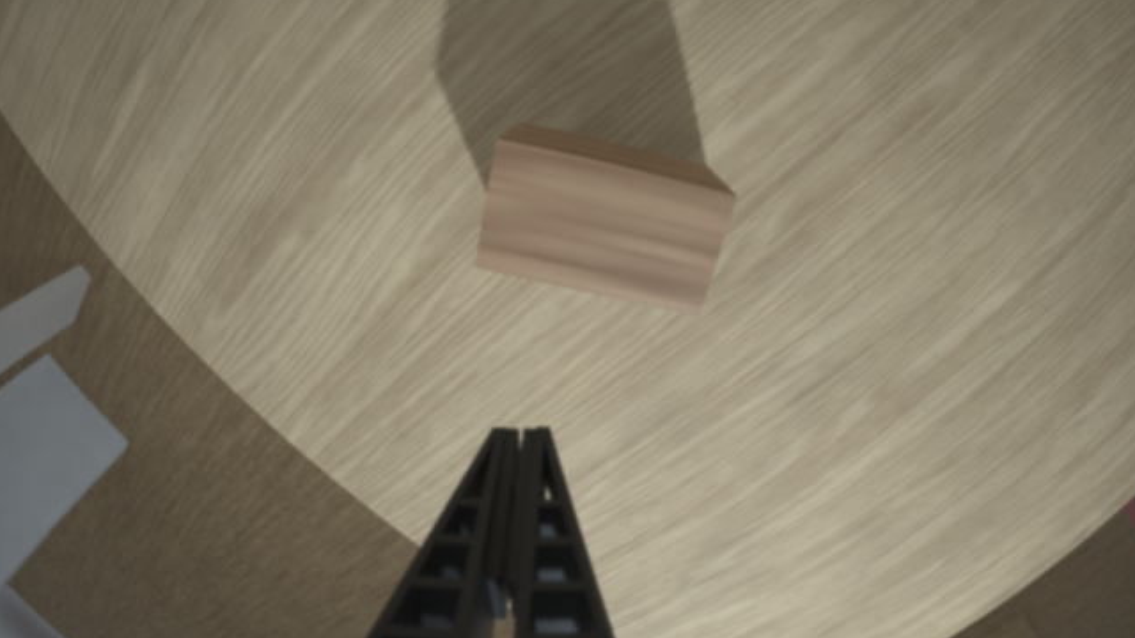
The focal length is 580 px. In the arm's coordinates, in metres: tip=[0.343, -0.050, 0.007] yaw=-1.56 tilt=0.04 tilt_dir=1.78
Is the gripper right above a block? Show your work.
Block: pixel (603, 218)
Where the gripper would land: (559, 256)
Error right in the picture: about 0.014 m
Error up in the picture: about 0.025 m
Picture right, in the arm's axes = (cos(yaw), sin(yaw)) = (cos(-1.56), sin(-1.56)) = (0.011, -1.000)
Picture up, in the arm's axes = (-sin(yaw), cos(yaw)) = (1.000, 0.011)
Move = error right * picture right + error up * picture up = 0.014 * (0.011, -1.000) + 0.025 * (1.000, 0.011) = (0.025, -0.014) m
Goal = tip + move = (0.343, -0.050) + (0.025, -0.014) = (0.368, -0.064) m
Distance to move = sqrt(0.025^2 + (-0.014)^2) = 0.029 m
Lined up (within 0.02 m)? 0.029 >= 0.02, so no
